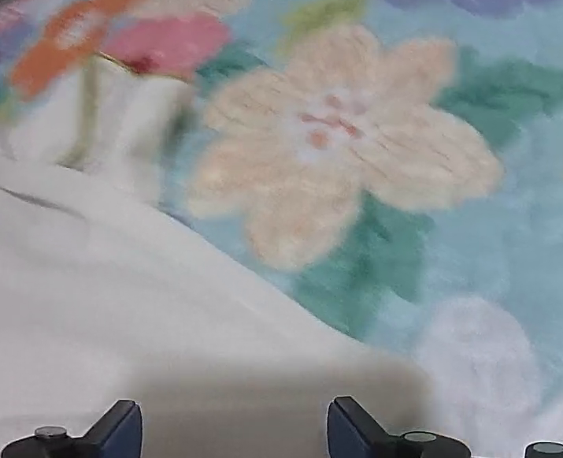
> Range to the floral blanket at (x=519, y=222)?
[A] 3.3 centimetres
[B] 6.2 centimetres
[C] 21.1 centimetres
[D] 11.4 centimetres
[C] 21.1 centimetres
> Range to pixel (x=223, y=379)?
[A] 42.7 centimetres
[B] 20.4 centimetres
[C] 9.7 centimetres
[B] 20.4 centimetres
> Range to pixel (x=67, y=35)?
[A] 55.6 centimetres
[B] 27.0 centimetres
[A] 55.6 centimetres
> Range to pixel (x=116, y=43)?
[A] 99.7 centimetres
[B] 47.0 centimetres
[B] 47.0 centimetres
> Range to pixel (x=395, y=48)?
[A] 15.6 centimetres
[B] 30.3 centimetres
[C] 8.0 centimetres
[B] 30.3 centimetres
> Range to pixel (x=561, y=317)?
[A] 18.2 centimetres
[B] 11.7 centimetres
[A] 18.2 centimetres
